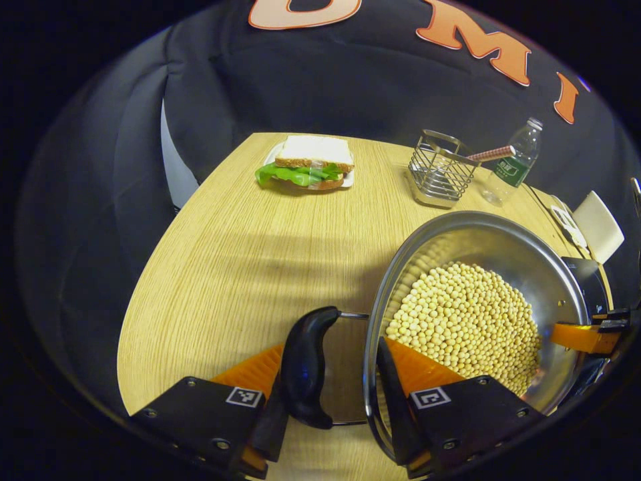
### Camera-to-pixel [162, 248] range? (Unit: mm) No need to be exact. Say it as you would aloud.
Two hundred seven millimetres.

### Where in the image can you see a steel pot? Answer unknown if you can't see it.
[481, 248]

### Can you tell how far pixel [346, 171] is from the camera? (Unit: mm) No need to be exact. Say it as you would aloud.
Two hundred sixty-five millimetres.

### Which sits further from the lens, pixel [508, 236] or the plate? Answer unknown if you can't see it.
The plate.

